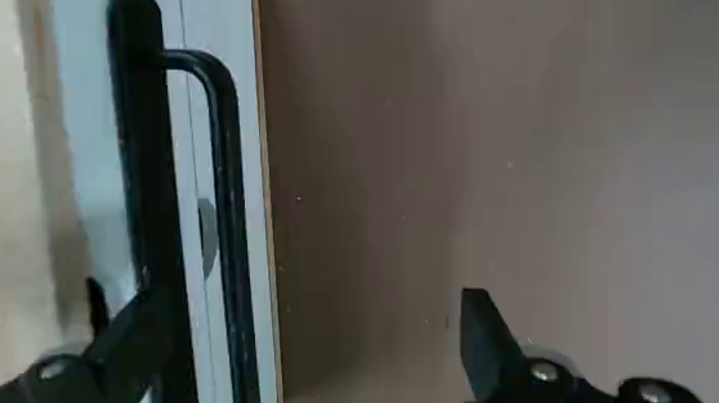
Input: What horizontal-and-vertical displacement aligns the gripper with the dark bar handle @ (143, 191)?
Output: Translate 2.2 in left and 1.2 in up.
Input: Estimate depth: the dark bar handle @ (143, 191).
Output: Looks like 6.3 in.
